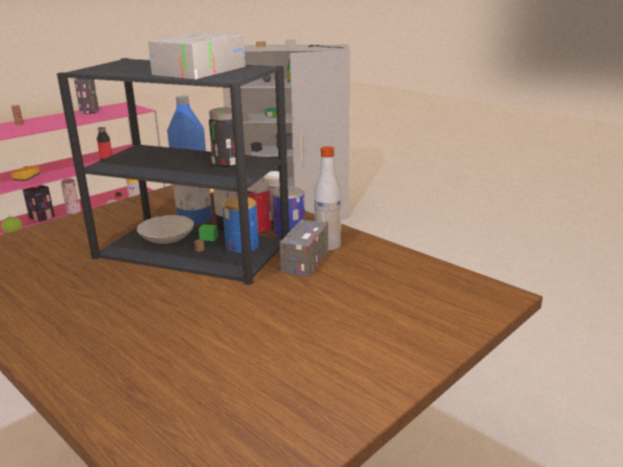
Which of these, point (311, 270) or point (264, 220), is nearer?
point (311, 270)

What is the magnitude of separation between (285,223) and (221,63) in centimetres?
38.8

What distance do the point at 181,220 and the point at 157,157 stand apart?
0.597 feet

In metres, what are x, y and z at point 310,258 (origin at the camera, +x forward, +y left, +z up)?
(1.233, 0.003, -0.053)

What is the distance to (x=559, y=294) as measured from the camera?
2.472m

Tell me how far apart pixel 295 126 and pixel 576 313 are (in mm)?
1527

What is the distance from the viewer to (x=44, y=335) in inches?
41.99

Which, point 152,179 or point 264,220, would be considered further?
point 264,220

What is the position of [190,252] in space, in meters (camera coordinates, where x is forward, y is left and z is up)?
(1.341, 0.270, -0.042)

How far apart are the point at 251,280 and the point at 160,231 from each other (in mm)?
339

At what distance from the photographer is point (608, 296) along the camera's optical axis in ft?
8.038

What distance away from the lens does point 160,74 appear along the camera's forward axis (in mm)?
1135

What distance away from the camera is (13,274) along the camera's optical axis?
1.279 metres

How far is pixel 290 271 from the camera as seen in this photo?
1254 millimetres

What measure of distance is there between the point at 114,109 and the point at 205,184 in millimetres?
1444

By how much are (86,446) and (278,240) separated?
0.672 metres

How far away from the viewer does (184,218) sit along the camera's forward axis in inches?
56.83

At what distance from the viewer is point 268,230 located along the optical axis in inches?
57.40

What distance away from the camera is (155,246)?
137.0cm

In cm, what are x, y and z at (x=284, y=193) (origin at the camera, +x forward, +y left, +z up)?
(133.6, 6.1, 9.0)
